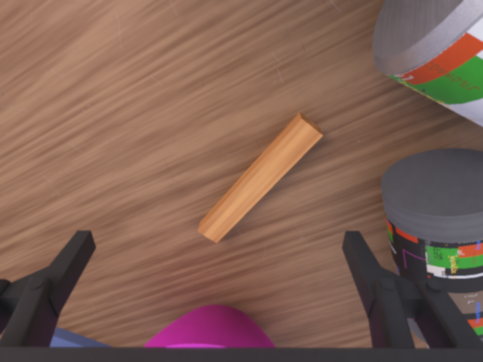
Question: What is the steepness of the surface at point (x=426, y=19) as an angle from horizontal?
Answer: 90°.

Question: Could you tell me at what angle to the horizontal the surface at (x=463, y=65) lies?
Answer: 37°.

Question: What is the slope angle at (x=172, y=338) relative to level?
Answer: 72°.

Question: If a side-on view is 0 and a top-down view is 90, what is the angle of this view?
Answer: 58°.

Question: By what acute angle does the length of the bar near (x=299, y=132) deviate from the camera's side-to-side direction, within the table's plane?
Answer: 53°.

